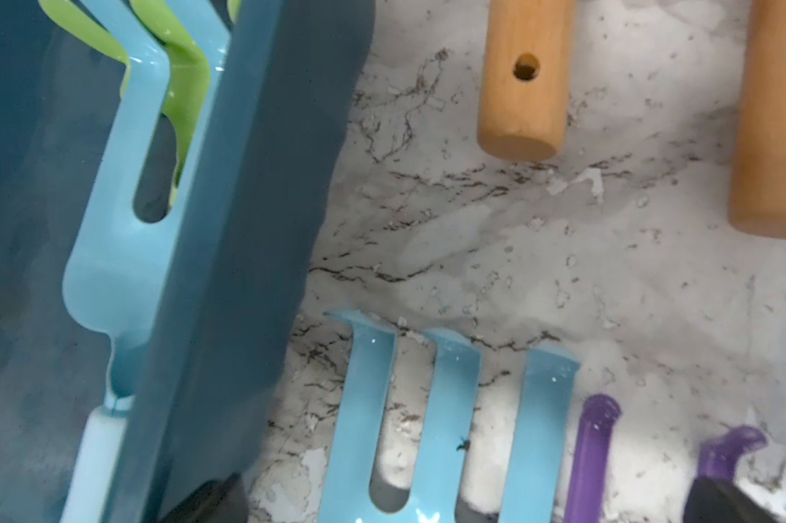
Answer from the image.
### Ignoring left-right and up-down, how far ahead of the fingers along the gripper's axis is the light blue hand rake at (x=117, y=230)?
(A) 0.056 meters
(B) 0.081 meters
(A)

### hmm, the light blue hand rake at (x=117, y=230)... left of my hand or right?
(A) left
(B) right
(A)

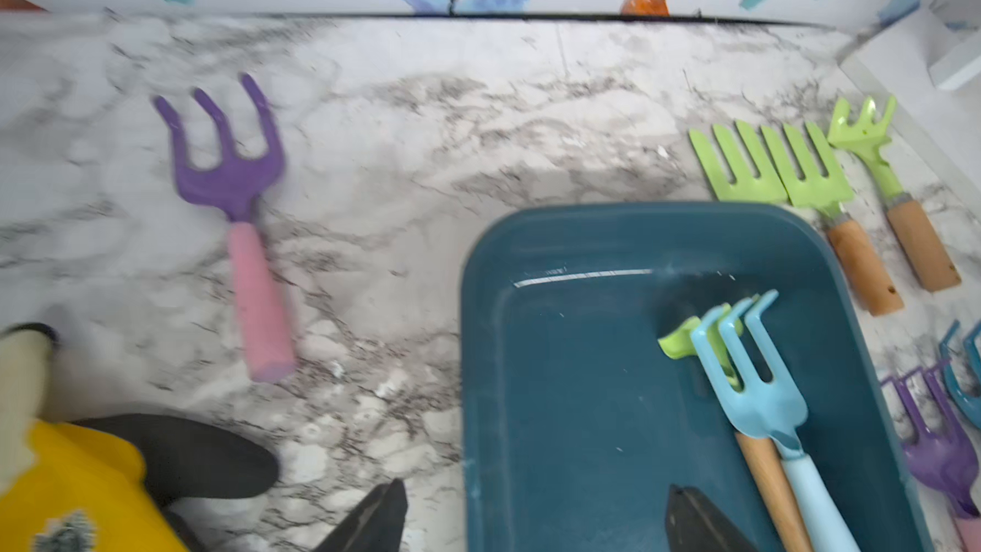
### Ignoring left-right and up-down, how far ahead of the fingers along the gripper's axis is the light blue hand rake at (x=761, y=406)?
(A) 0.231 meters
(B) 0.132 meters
(B)

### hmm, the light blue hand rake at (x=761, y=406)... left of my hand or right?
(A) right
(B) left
(A)

